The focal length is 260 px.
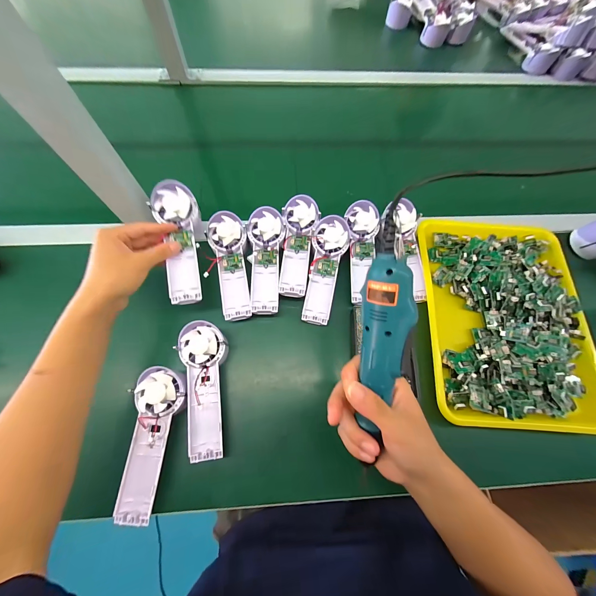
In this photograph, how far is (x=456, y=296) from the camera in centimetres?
43.7

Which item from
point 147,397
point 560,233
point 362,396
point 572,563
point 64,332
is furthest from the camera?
point 572,563

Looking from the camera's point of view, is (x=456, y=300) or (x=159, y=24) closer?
(x=456, y=300)

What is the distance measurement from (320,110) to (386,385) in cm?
105.5

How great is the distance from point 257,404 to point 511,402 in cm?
34.6

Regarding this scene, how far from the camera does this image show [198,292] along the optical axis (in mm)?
370

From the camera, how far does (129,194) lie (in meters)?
0.37

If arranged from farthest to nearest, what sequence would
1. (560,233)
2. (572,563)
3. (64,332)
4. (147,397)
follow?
(572,563) → (560,233) → (147,397) → (64,332)

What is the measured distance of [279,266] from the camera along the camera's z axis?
0.42 m

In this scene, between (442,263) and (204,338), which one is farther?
(442,263)

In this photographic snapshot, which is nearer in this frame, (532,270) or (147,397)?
(147,397)

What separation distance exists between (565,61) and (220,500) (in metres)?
1.14

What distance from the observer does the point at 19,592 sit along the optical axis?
19.5 centimetres

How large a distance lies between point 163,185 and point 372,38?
3.895 ft

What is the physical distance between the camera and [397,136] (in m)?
1.05

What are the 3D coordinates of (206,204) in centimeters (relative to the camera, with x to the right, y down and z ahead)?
(-32.6, -33.2, 92.2)

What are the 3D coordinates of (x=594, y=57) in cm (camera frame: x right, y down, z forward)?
(68.3, -55.4, 59.9)

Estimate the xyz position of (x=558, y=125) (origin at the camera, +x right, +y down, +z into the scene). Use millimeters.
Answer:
(798, -529, 797)

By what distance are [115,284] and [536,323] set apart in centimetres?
57.5

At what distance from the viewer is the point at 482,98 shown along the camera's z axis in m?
0.79

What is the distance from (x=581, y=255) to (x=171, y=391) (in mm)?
714

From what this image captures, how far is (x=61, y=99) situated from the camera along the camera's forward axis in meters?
0.26

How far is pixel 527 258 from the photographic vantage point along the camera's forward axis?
0.44 meters
